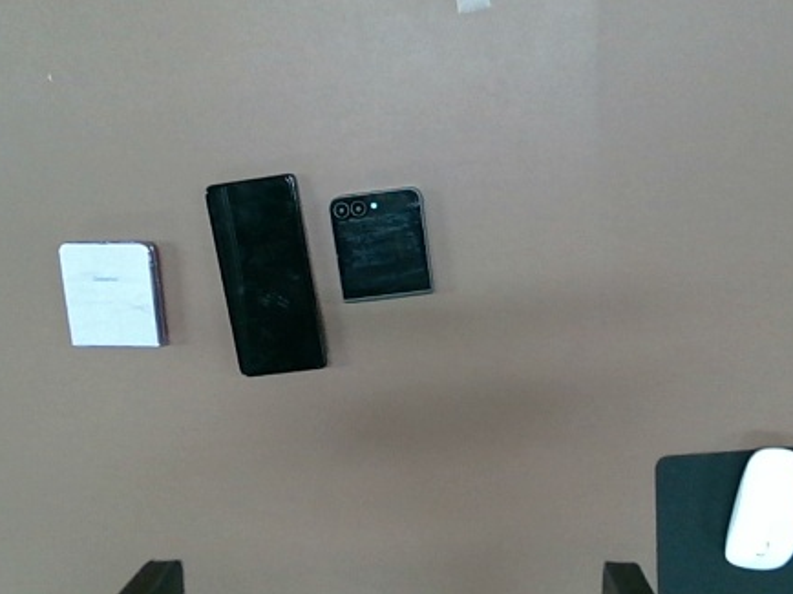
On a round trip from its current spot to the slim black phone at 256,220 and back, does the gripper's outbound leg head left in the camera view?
Yes.
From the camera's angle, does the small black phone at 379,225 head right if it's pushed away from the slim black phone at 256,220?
Yes.
